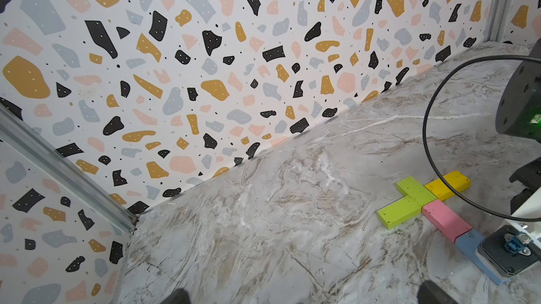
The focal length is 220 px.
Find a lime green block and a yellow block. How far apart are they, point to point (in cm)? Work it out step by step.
Lime green block: pixel (401, 210), depth ~ 34.3 cm
Yellow block: pixel (458, 180), depth ~ 35.3 cm
Difference in the image plane ~ 10.6 cm
Depth difference = 35.3 - 34.3 = 1.0 cm
Total distance = sqrt(difference in the image plane**2 + depth difference**2) = sqrt(10.6**2 + 1.0**2) = 10.6 cm
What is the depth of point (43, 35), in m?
0.357
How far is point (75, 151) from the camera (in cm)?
45.7
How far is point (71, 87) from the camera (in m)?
0.403
